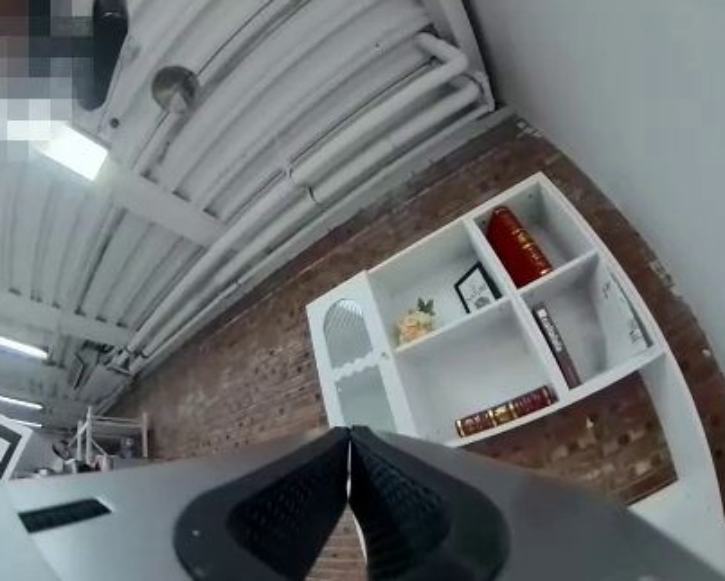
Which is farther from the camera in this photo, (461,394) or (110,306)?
(110,306)

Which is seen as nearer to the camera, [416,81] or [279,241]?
[416,81]

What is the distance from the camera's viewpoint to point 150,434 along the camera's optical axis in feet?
7.26

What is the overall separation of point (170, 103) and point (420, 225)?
3.942 ft

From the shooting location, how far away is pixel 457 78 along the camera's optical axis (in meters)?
1.08

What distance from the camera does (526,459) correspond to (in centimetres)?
76.4

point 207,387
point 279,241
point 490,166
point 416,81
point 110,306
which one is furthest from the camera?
point 110,306

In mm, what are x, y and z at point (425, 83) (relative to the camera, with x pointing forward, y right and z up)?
(992, 274, 885)

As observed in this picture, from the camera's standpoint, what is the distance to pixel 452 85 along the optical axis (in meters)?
1.14

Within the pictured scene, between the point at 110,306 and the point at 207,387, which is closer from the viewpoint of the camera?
the point at 207,387

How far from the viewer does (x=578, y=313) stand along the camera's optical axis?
0.78m

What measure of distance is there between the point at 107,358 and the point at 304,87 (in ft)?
11.55

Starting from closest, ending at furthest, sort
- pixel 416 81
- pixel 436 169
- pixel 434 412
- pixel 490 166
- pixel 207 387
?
pixel 434 412 < pixel 416 81 < pixel 490 166 < pixel 436 169 < pixel 207 387

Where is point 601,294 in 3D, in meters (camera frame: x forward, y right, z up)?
(0.652, 0.701, -0.007)

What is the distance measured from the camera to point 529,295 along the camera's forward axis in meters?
0.73

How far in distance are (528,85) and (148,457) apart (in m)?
4.11

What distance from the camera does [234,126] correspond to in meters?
1.30

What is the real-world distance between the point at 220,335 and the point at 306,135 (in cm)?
158.5

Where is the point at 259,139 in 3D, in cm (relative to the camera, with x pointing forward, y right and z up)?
(139.6, -58.5, 87.6)

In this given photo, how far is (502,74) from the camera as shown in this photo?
3.527 feet

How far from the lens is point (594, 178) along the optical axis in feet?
2.93

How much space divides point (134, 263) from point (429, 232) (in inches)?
89.49

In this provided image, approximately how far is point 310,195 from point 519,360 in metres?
1.23
